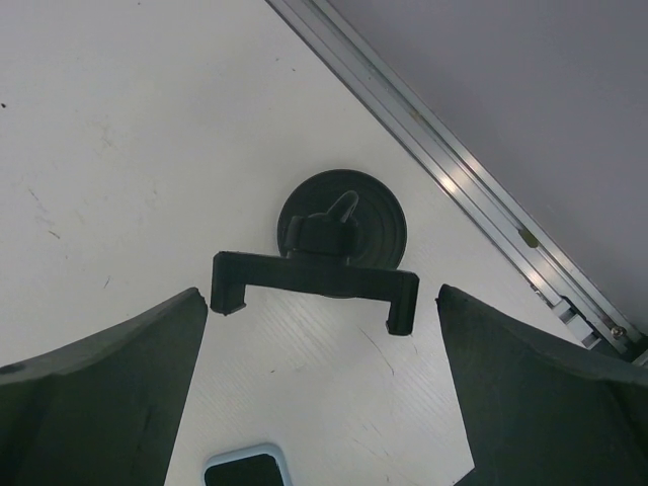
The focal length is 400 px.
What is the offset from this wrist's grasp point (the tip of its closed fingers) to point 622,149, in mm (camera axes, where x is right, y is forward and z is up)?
(171, 74, 74)

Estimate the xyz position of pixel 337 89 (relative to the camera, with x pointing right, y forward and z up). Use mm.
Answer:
(11, 350, 141)

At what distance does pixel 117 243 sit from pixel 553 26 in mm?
366

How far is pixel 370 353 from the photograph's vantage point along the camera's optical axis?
348 millimetres

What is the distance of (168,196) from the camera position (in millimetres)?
361

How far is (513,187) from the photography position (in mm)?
346

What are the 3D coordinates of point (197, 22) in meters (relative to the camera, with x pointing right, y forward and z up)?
(-0.116, 0.358, 0.206)

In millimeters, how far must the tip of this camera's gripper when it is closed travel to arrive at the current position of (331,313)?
205

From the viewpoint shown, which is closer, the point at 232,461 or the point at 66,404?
the point at 66,404

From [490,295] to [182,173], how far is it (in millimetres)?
294

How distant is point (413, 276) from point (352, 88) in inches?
10.66

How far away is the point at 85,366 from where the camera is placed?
3.03 inches

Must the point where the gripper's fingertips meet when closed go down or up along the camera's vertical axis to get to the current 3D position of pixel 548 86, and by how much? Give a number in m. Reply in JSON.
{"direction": "up", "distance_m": 0.114}

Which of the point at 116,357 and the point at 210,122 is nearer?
the point at 116,357

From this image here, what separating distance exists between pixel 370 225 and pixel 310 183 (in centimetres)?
6.3

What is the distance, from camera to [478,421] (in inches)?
4.39

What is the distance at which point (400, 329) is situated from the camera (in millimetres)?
140

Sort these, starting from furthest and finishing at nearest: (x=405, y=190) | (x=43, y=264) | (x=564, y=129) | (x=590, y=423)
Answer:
1. (x=43, y=264)
2. (x=405, y=190)
3. (x=564, y=129)
4. (x=590, y=423)

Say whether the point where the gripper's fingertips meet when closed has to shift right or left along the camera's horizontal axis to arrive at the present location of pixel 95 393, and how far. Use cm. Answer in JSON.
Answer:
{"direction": "left", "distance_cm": 4.5}

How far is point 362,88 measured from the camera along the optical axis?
0.364 metres

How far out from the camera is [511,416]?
91mm

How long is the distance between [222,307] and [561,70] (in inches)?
8.59

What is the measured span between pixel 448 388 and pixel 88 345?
317mm

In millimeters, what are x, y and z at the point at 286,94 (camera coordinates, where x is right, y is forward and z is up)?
(-35, 352, 138)

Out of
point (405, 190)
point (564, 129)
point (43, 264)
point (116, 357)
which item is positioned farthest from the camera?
point (43, 264)

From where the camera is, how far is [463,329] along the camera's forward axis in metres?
0.123

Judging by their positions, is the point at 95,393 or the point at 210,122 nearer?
the point at 95,393
